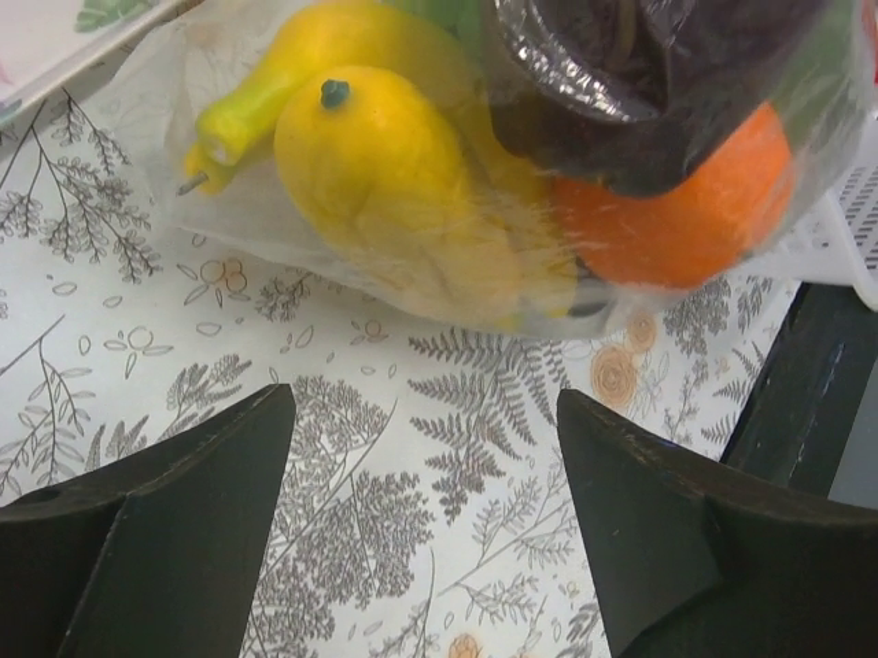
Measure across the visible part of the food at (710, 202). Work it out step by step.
Actual size ≈ 7.3 cm
Opposite edges: (578, 251), (793, 172)
Size in the image = √((793 − 578)² + (251 − 172)²) = 229 px
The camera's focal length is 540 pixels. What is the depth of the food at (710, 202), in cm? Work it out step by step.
Distance from the camera = focal length × actual size ÷ size in the image = 540 × 7.3 ÷ 229 = 17.2 cm
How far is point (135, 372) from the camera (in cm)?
19.6
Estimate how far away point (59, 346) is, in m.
0.185
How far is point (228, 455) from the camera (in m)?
0.104
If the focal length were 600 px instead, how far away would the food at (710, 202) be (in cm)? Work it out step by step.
Distance from the camera = focal length × actual size ÷ size in the image = 600 × 7.3 ÷ 229 = 19.1 cm
